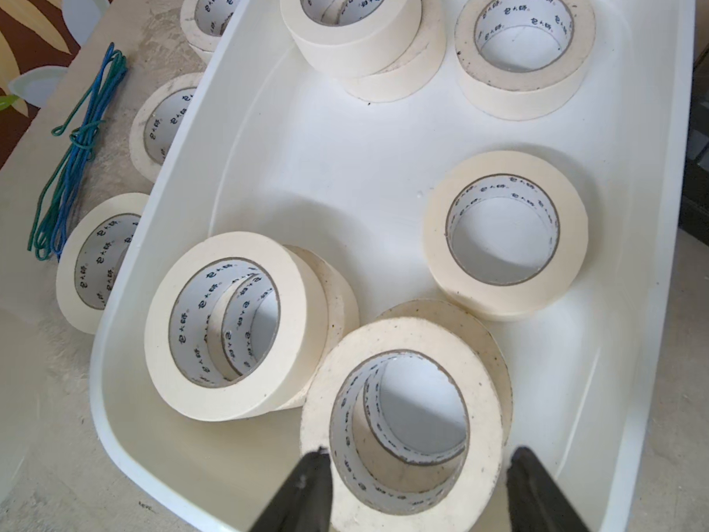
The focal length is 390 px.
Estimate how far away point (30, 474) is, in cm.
33.3
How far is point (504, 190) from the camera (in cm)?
31.4
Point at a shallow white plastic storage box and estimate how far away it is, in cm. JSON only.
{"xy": [309, 167], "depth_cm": 36.7}
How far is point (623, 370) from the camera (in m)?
0.21
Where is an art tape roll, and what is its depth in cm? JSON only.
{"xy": [519, 84], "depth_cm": 31.2}
